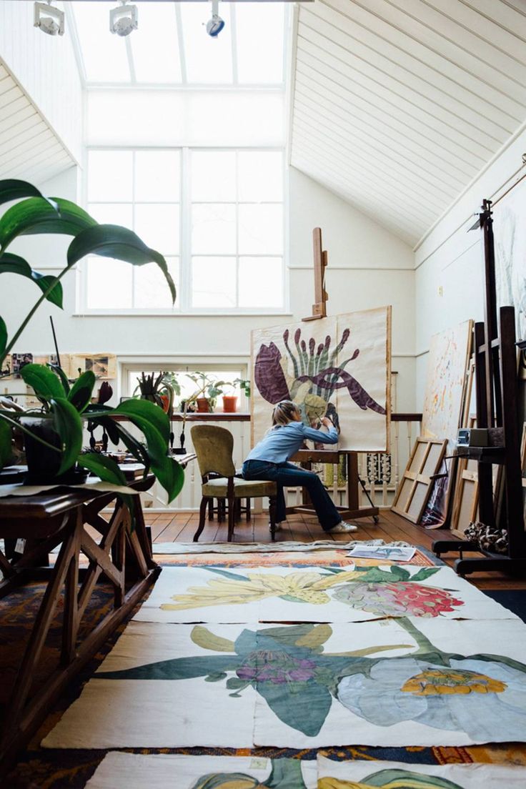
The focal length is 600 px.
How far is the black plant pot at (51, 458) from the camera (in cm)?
171.4
